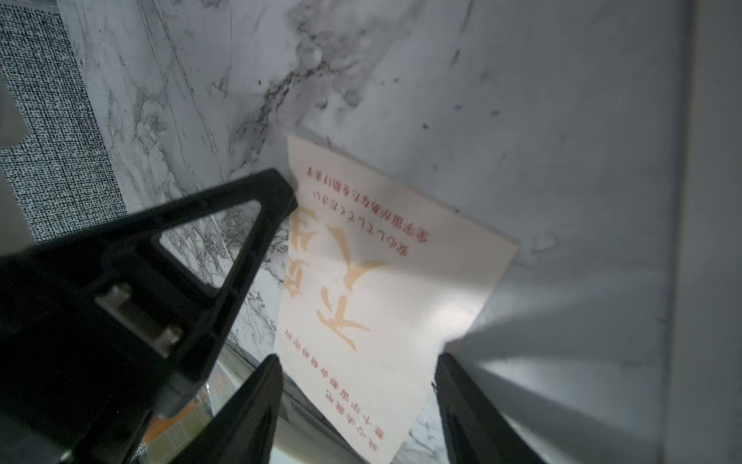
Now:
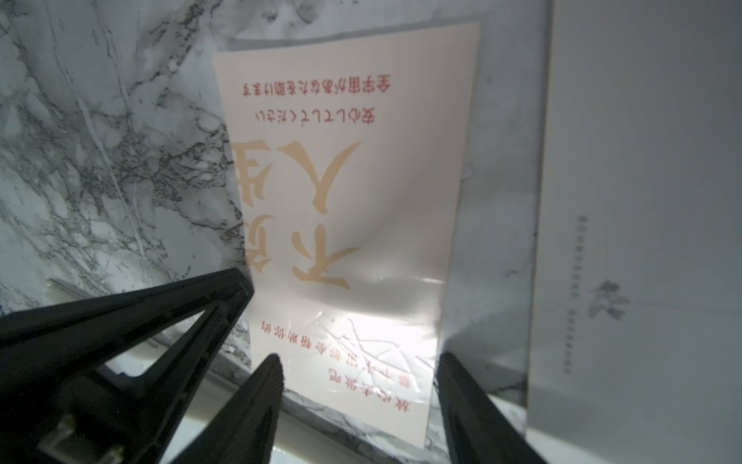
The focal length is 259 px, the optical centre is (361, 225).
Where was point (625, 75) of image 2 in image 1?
out of view
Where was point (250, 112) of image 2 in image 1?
[309, 188]
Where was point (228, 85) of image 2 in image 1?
[295, 166]
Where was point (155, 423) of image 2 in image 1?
moved
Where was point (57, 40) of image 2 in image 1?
[181, 144]
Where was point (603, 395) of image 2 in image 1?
out of view
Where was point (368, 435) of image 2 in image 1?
out of view
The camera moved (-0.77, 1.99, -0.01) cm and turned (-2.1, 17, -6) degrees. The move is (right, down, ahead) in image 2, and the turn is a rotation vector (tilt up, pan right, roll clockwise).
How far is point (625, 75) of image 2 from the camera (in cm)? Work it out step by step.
Same point in image 1: out of view, so can't triangulate
Depth ≈ 6.2 cm
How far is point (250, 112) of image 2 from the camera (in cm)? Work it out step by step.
Same point in image 1: (309, 188)
Lens distortion: small, but non-square pixels can throw off triangulation
Depth ≈ 11.0 cm
